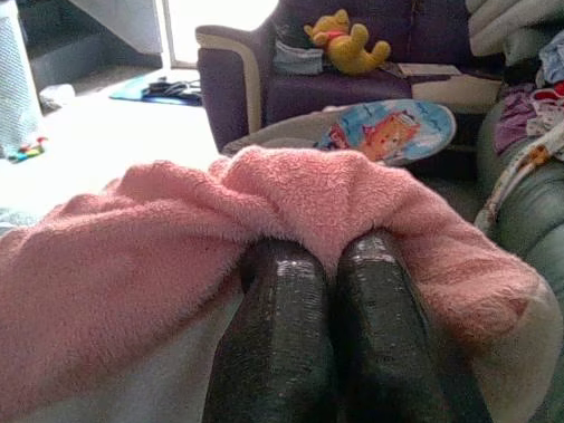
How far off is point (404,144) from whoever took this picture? Depth: 114.9 cm.
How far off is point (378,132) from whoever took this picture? Depth: 125.7 cm.
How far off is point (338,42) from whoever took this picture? Depth: 145.7 cm.
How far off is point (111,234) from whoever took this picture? Depth: 9.5 cm.
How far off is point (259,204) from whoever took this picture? Depth: 9.3 cm.
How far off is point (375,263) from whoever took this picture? Depth: 7.5 cm.
